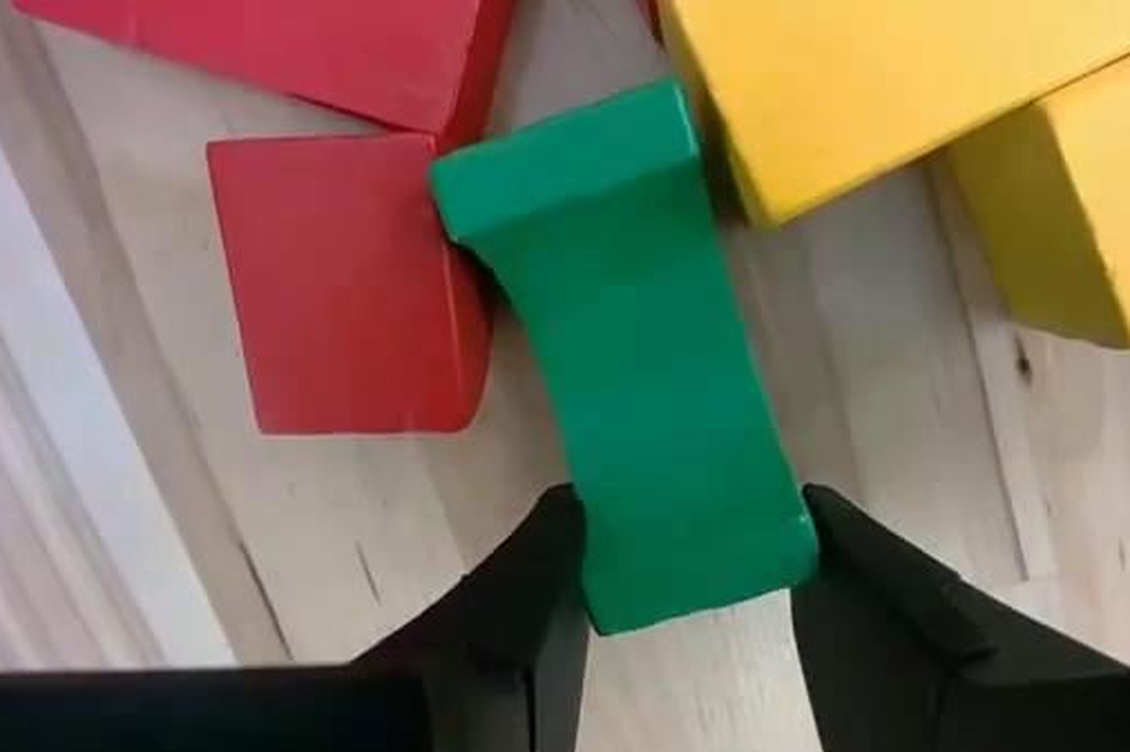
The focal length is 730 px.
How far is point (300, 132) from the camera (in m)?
0.11
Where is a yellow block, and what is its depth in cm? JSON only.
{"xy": [851, 81], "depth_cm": 7.5}
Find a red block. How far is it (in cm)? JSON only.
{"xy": [360, 311], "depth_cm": 9.6}
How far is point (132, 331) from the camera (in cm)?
12.0
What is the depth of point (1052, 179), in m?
0.08
